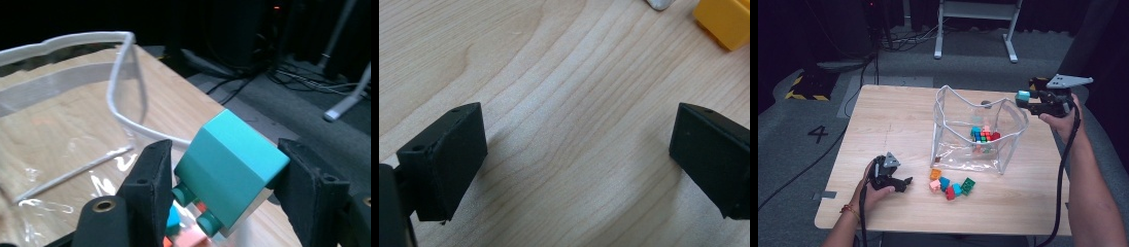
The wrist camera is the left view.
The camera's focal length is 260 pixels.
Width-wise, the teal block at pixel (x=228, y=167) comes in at 2.9 centimeters.
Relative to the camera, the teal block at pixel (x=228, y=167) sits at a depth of 8.5 centimeters.
